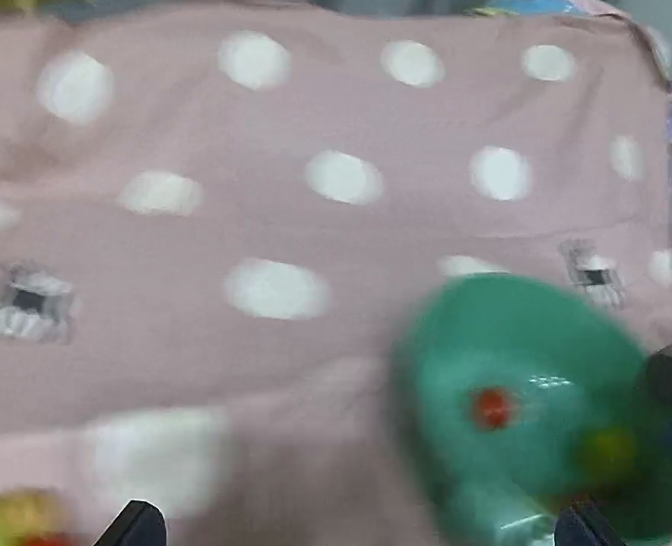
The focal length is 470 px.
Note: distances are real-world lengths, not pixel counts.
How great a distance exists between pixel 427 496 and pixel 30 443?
0.204 m

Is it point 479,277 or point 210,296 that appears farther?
point 210,296

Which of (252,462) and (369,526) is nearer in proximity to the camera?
(369,526)

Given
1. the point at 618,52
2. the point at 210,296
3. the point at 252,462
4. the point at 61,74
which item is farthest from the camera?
the point at 618,52

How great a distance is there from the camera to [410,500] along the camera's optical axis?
204 millimetres

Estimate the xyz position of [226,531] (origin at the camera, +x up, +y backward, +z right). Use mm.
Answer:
(-124, -199, -56)

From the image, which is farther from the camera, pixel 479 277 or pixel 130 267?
pixel 130 267

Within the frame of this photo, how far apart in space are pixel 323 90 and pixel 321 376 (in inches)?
14.82

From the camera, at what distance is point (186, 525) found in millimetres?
199

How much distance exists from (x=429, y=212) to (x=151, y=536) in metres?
0.465

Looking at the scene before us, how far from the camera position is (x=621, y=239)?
0.536m

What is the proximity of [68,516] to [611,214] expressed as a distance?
63.8 centimetres

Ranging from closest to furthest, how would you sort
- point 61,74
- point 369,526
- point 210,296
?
point 369,526 < point 210,296 < point 61,74

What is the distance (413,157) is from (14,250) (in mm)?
427

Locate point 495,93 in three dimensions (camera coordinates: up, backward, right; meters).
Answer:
(0.242, -0.556, 0.199)

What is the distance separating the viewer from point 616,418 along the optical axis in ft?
0.958

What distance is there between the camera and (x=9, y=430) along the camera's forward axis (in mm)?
192

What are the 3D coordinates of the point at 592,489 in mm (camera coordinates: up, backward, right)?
(-139, -256, 173)

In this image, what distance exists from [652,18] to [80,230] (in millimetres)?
1452

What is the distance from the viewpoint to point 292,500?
0.701 ft

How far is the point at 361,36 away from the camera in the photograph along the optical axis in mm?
537

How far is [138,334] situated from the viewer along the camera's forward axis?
11.60 inches

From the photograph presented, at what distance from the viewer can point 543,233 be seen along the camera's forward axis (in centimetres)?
54.0
